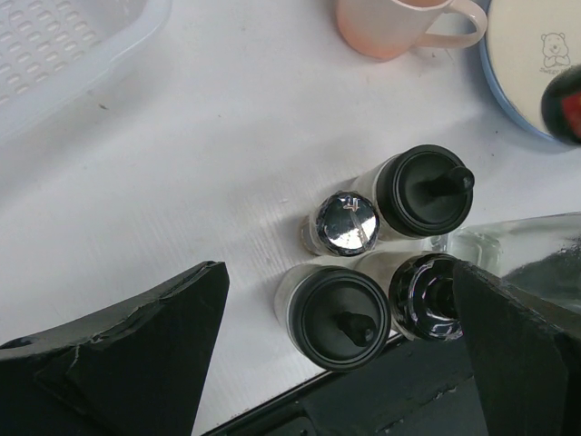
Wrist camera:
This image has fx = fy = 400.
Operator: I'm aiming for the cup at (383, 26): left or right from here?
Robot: It's right for the cup at (383, 26).
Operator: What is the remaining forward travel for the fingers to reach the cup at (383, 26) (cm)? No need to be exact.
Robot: Looks like 25 cm.
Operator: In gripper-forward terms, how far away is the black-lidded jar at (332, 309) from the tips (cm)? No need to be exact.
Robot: 3 cm along the approach axis.
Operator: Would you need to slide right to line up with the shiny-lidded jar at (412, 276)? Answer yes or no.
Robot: Yes.
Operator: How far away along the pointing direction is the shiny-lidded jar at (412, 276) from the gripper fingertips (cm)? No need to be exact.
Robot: The shiny-lidded jar at (412, 276): 5 cm.
